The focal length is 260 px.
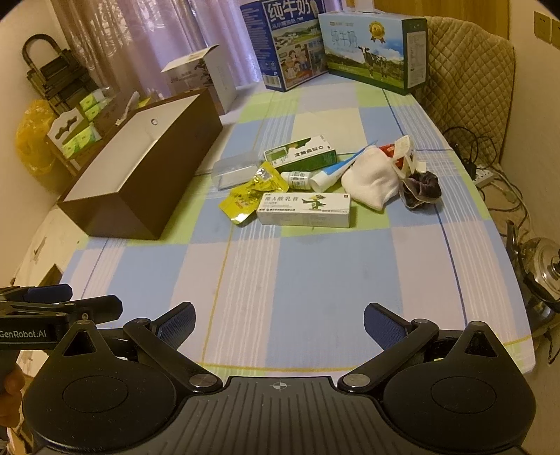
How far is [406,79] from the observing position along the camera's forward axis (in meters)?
0.480

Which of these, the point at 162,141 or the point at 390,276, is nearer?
the point at 390,276

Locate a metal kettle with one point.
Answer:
(542, 273)

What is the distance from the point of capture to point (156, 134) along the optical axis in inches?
24.62

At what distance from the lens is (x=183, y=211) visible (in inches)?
17.19

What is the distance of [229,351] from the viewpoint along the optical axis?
0.276 m

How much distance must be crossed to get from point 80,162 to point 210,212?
1254mm

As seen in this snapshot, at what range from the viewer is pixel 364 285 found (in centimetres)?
28.6

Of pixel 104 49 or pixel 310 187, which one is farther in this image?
pixel 104 49

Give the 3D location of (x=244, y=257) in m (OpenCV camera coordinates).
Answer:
(-0.047, 0.021, 0.347)

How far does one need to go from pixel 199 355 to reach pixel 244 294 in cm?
9.4

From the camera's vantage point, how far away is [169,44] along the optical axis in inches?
48.22

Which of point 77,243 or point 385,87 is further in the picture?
point 385,87

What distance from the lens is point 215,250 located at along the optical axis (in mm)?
366

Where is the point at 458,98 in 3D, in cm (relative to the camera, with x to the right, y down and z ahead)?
(57.2, -45.9, 59.7)

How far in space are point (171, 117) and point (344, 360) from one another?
0.645 metres

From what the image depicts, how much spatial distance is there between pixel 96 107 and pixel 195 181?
1.333 metres

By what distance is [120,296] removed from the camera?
14.13 inches
